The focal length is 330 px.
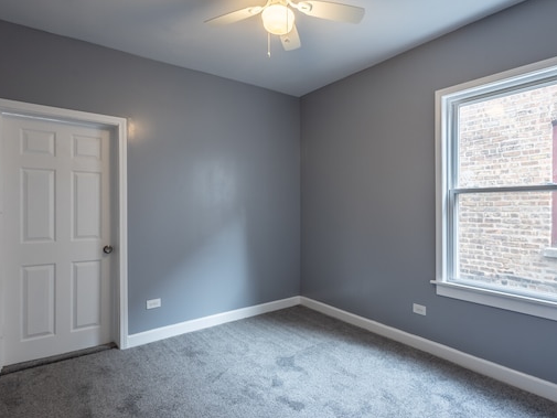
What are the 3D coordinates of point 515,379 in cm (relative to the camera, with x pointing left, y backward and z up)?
(-171, -225, -123)

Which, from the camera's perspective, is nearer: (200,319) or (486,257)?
(486,257)

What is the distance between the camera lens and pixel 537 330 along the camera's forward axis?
216 cm

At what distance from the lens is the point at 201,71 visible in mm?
3668

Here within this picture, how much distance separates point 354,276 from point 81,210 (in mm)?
2749

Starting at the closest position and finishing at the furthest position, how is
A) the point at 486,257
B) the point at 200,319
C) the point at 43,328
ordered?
the point at 486,257 < the point at 43,328 < the point at 200,319

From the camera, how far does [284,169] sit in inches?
170

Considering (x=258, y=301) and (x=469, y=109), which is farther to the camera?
(x=258, y=301)

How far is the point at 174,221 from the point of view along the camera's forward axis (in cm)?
353

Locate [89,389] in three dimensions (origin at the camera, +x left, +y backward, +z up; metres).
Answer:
(1.34, -2.51, -1.30)

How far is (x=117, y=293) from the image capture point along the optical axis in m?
3.27

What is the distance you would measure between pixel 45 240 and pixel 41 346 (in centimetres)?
91

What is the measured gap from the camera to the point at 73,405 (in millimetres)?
2326

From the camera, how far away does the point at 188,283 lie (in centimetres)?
359

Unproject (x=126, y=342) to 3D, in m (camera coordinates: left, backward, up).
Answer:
(1.40, -3.23, -1.24)

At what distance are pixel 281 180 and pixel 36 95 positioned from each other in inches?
97.9

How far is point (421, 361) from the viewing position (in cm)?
269

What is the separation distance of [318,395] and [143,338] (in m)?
1.87

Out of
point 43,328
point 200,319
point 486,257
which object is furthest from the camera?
point 200,319

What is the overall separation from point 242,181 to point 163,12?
1.84m

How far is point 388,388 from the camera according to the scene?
2.32 meters

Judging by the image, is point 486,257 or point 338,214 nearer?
point 486,257

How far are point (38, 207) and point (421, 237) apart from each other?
333 centimetres
